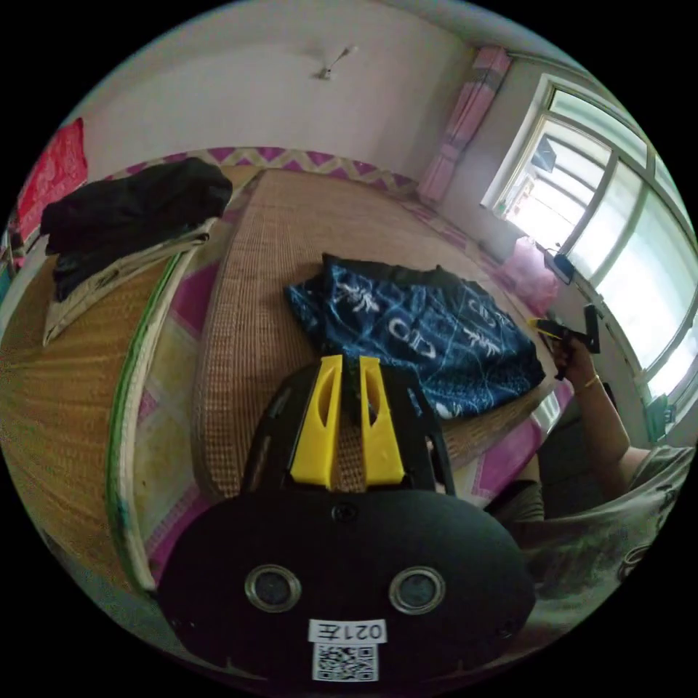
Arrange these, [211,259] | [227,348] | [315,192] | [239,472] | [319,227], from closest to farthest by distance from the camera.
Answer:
[239,472]
[227,348]
[211,259]
[319,227]
[315,192]

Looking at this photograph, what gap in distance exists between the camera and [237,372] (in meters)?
0.26

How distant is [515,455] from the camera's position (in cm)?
29.5

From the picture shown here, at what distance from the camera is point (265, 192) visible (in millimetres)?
760

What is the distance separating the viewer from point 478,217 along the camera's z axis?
143.7cm

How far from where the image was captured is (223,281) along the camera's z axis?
1.126 feet

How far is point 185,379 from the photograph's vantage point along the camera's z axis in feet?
0.78

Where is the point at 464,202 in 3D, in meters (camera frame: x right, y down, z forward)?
(1.068, -1.490, 1.497)

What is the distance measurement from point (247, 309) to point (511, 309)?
3.148 feet

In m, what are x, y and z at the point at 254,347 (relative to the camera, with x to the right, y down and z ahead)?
(-0.151, -0.013, 0.289)

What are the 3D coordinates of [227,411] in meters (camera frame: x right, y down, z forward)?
(-0.159, 0.069, 0.224)

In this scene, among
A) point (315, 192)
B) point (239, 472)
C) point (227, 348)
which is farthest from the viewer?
point (315, 192)

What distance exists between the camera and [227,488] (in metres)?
0.17

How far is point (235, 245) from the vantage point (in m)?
0.42

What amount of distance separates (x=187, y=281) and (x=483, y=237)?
83.37 inches

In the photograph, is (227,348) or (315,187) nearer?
(227,348)

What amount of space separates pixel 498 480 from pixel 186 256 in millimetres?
779

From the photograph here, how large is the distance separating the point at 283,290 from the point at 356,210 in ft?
2.58

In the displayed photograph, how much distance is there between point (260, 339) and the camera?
30.1 cm

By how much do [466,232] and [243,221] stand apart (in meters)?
1.96

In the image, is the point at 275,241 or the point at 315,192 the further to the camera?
the point at 315,192

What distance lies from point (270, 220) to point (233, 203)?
0.988ft

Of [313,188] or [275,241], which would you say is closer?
[275,241]
